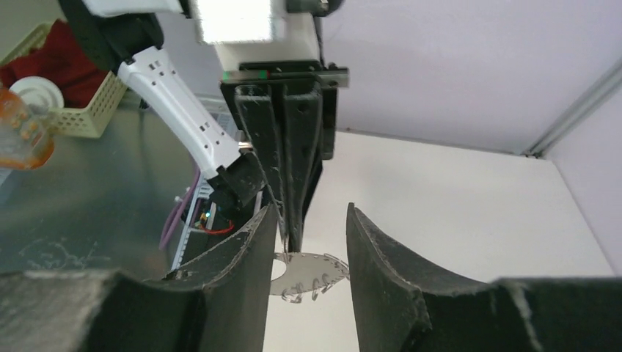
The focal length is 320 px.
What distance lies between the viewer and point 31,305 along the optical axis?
0.031 meters

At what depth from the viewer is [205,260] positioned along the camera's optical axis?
8.3 cm

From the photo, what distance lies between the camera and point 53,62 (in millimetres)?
673

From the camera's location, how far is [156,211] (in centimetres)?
57.8

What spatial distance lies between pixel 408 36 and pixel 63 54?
752 millimetres

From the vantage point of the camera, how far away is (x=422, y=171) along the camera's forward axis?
740 mm

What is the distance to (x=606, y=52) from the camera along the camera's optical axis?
0.650 metres

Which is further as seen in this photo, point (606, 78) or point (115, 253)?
point (606, 78)

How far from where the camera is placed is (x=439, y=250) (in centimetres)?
62.2

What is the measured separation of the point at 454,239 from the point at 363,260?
0.617 meters

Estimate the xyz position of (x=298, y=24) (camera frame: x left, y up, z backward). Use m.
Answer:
(0.008, 0.080, -0.166)

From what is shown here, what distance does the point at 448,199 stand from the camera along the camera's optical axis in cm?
69.9

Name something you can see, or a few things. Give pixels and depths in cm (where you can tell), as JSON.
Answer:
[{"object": "keyring", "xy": [317, 276]}, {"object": "yellow basket", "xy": [77, 110], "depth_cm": 58.6}]

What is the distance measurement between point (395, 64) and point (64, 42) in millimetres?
740

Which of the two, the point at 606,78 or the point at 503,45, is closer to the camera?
the point at 503,45

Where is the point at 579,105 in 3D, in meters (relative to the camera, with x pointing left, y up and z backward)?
(-0.632, 0.169, -0.743)

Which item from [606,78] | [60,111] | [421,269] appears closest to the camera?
[421,269]

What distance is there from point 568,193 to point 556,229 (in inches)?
5.18
